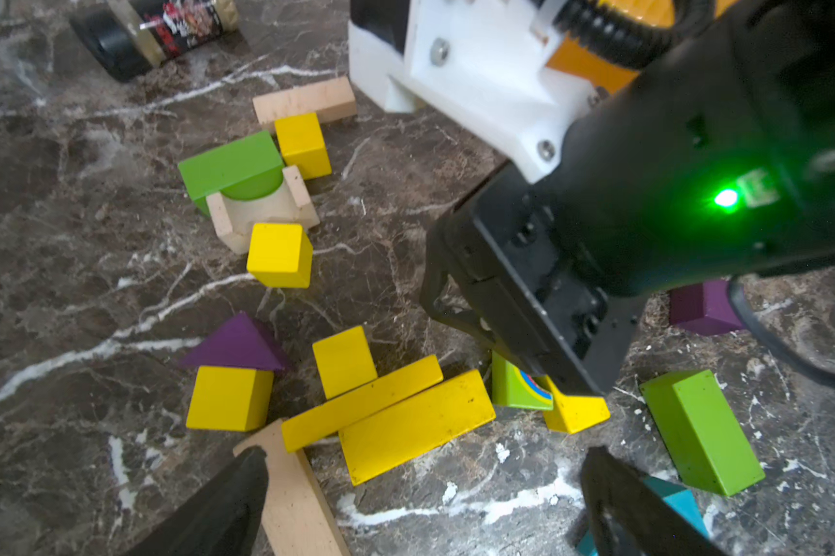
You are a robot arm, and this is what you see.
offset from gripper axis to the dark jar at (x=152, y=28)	left by 19.9 cm; up by 13.5 cm
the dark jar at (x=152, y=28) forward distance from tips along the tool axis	23.0 cm
